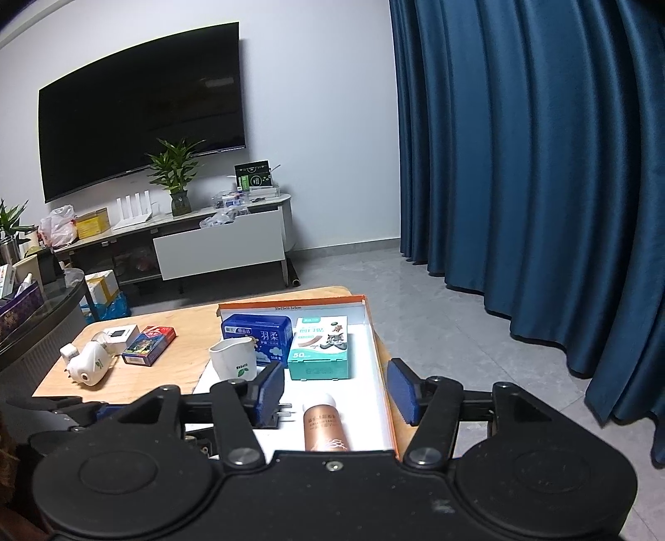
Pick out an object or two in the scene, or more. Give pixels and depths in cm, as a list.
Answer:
- card box [150,339]: 40.9 cm
- blue tissue pack [258,333]: 36.6 cm
- orange-rimmed white box [366,388]: 32.0 cm
- copper bottle [324,425]: 25.4 cm
- teal plaster box [320,354]: 33.1 cm
- small white box [121,335]: 41.3 cm

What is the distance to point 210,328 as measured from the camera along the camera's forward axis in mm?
462

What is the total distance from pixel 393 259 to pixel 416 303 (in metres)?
0.550

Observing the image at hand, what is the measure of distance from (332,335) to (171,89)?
1665 mm

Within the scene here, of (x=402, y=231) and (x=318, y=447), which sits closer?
(x=318, y=447)

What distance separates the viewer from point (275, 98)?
1.407 m

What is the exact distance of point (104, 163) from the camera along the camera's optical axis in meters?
1.268

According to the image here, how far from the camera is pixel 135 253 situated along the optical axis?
130.5 centimetres

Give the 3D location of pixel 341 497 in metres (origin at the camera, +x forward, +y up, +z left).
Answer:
(0.046, -0.036, -0.001)

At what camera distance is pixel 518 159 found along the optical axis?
821 mm

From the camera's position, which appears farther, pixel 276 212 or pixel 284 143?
pixel 284 143

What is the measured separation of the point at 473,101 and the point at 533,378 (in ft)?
3.340

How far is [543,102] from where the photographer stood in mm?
608

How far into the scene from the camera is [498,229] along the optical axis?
997 mm

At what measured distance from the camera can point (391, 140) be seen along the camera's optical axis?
159.6 cm

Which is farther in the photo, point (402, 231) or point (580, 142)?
point (402, 231)

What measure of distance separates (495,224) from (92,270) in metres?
1.853

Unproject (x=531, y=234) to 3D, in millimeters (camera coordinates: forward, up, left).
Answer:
(809, 183, -606)
